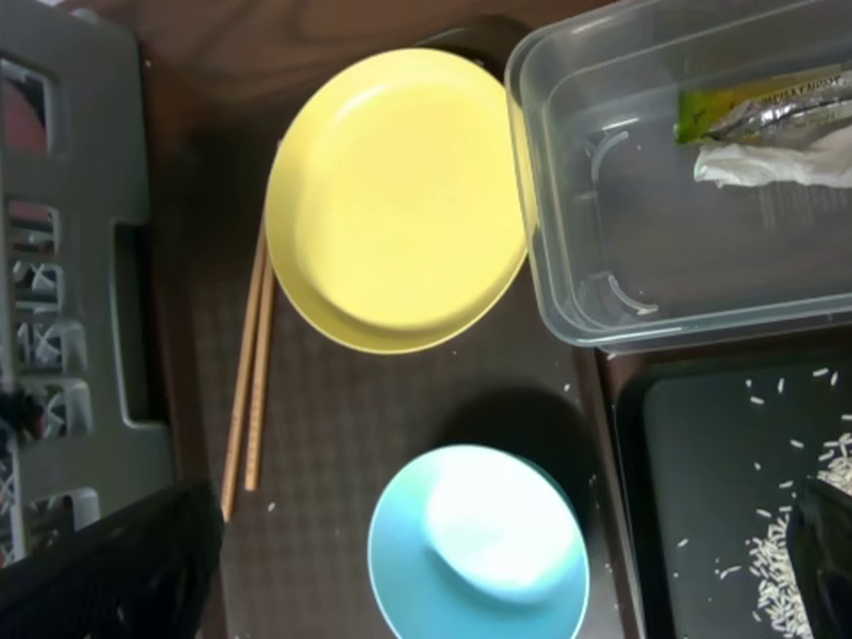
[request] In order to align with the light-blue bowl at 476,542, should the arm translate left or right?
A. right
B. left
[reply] B. left
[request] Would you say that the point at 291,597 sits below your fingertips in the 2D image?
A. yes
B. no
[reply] A. yes
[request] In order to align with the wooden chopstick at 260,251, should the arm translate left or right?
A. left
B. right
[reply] A. left
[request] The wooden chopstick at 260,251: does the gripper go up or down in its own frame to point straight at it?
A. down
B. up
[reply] A. down
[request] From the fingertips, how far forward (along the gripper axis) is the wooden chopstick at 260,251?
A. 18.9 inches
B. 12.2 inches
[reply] B. 12.2 inches
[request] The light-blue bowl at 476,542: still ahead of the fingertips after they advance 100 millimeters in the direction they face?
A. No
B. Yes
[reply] B. Yes
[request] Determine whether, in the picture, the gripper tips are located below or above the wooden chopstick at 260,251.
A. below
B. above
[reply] A. below
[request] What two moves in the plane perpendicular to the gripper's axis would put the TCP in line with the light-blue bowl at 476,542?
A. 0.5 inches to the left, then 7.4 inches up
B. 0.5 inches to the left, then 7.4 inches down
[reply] B. 0.5 inches to the left, then 7.4 inches down
